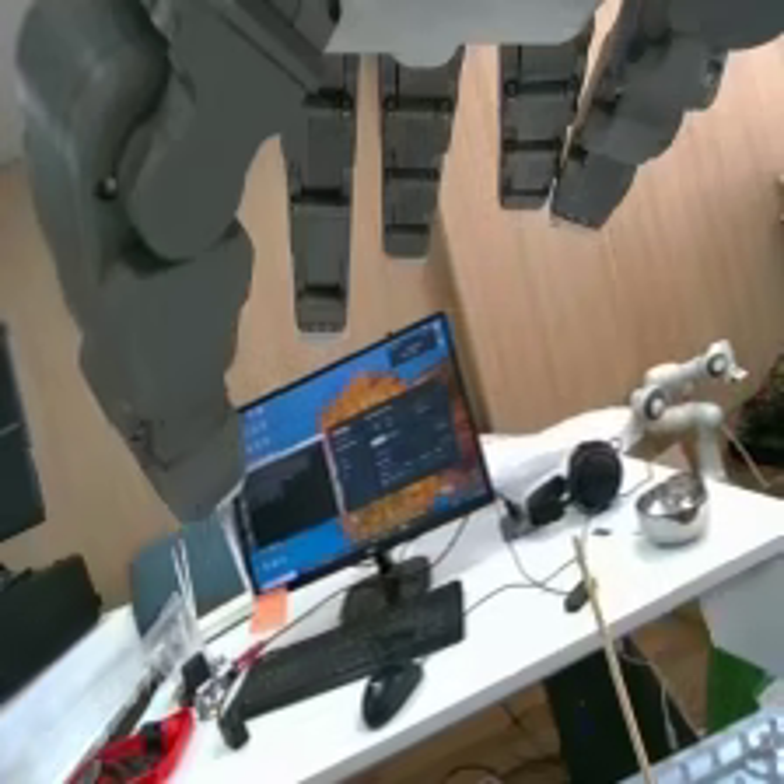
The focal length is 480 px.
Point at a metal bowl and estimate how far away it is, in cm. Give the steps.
Location: (670, 512)
Edge pixels: (672, 477), (672, 544)
Apparent span = 544 - 477 = 67 px
Physical span ≈ 10.7 cm
Depth = focal length · physical span / apparent span = 480 · 10.7 / 67 = 76.7 cm
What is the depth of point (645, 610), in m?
0.659
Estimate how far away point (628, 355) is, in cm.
259.4
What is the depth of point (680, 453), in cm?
201.7
